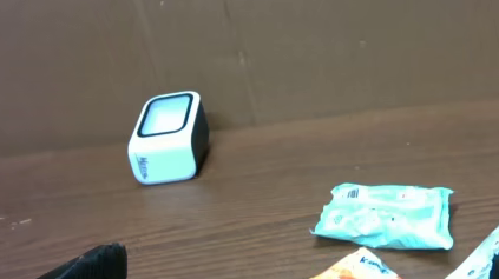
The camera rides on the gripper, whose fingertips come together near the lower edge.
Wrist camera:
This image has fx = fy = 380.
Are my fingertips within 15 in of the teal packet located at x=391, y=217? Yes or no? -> yes
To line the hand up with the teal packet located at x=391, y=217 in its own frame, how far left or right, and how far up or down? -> right by 2.9 in, down by 5.9 in
